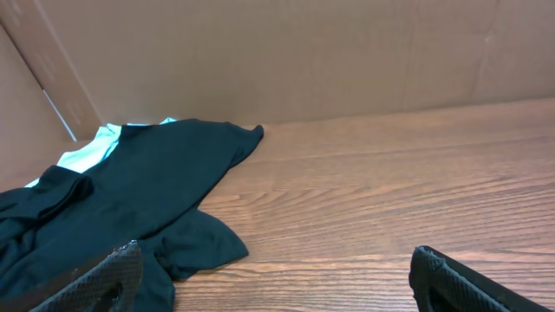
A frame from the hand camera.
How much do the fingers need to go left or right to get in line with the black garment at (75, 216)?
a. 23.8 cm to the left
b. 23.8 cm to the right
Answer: a.
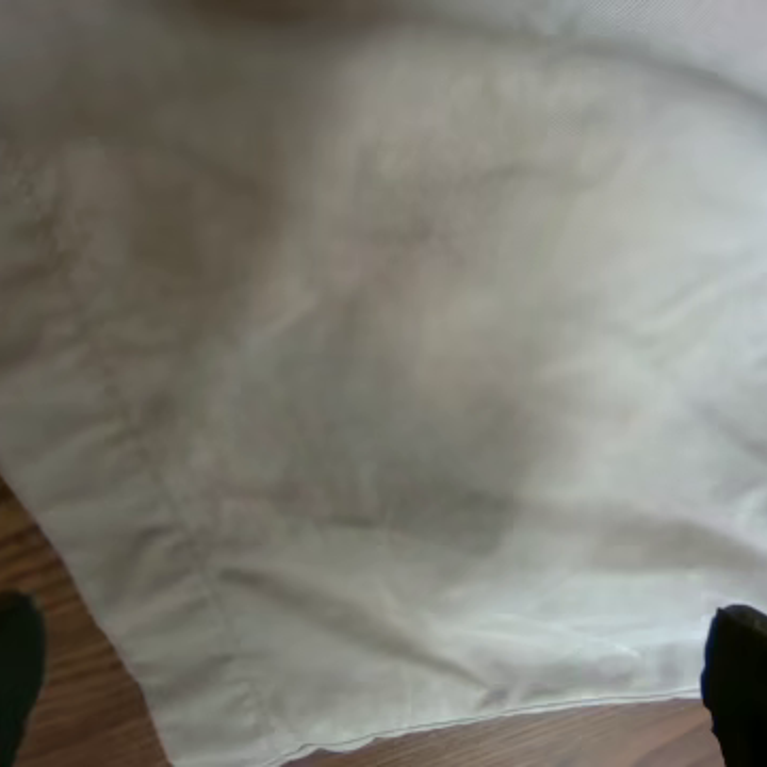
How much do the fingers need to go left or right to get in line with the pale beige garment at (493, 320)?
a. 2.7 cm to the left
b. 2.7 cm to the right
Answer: b.
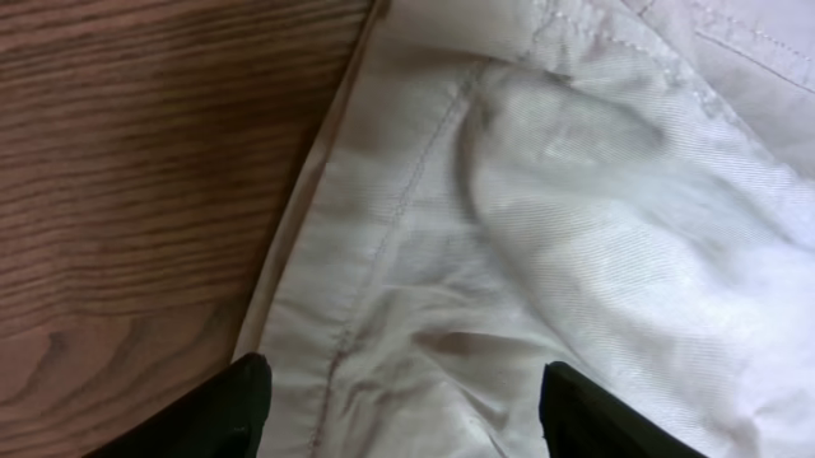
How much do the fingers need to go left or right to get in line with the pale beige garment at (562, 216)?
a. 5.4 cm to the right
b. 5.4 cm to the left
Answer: a.
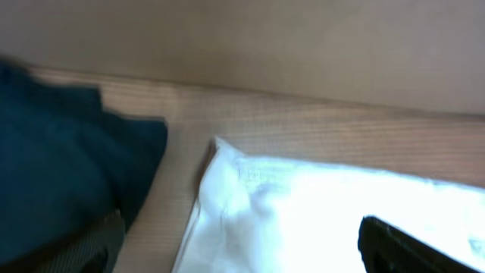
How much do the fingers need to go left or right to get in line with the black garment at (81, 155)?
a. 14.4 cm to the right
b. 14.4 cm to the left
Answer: b.
